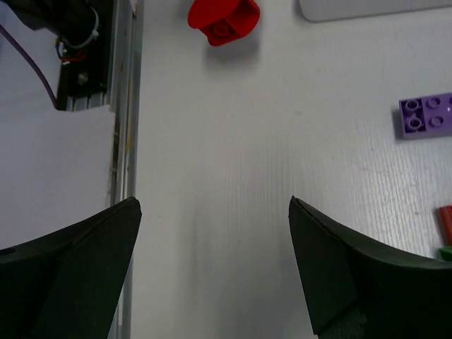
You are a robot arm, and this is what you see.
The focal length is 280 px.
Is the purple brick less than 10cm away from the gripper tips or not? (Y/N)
N.
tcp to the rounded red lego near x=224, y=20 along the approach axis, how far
18cm.
